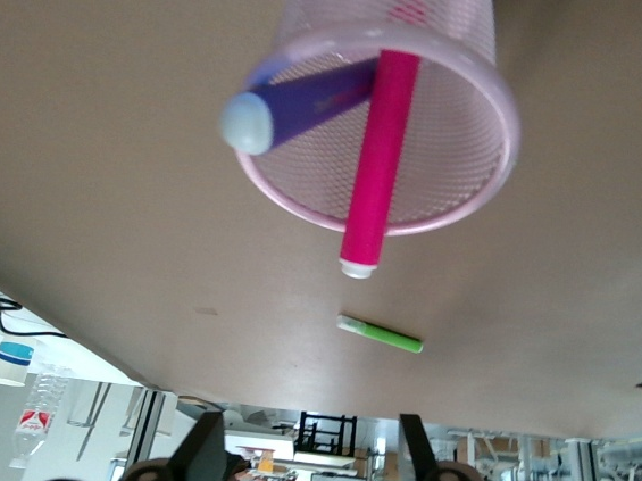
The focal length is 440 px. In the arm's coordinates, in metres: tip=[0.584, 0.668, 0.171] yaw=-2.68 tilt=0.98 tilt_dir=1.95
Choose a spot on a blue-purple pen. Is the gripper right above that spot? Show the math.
Blue-purple pen: pixel (307, 102)
Going straight down, the gripper lands at: (358, 106)
Gap right in the image ≈ -0.008 m
Gap up in the image ≈ 0.088 m
Image right, in the arm's axes = (cos(yaw), sin(yaw)) = (cos(-2.68), sin(-2.68)) = (-0.895, -0.445)
Image up, in the arm's axes = (-sin(yaw), cos(yaw)) = (0.445, -0.895)
Move = gap right · image right + gap up · image up = -0.008 · (-0.895, -0.445) + 0.088 · (0.445, -0.895) = (0.046, -0.075) m
Goal = tip + move = (0.584, 0.668) + (0.046, -0.075) = (0.630, 0.593) m
Distance to move = √(0.046² + (-0.075)²) = 0.088 m
Lined up (within 0.02 m)? 0.088 ≥ 0.02, so no
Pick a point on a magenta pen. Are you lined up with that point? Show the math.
Magenta pen: pixel (377, 171)
Going straight down, the gripper lands at: (358, 106)
Gap right in the image ≈ 0.013 m
Gap up in the image ≈ 0.051 m (as if seen from straight overhead; perspective puts the point's pixel below the landing spot)
Image right, in the arm's axes = (cos(yaw), sin(yaw)) = (cos(-2.68), sin(-2.68)) = (-0.895, -0.445)
Image up, in the arm's axes = (-sin(yaw), cos(yaw)) = (0.445, -0.895)
Move = gap right · image right + gap up · image up = 0.013 · (-0.895, -0.445) + 0.051 · (0.445, -0.895) = (0.011, -0.051) m
Goal = tip + move = (0.584, 0.668) + (0.011, -0.051) = (0.595, 0.617) m
Distance to move = √(0.011² + (-0.051)²) = 0.052 m
Lined up (within 0.02 m)? 0.052 ≥ 0.02, so no
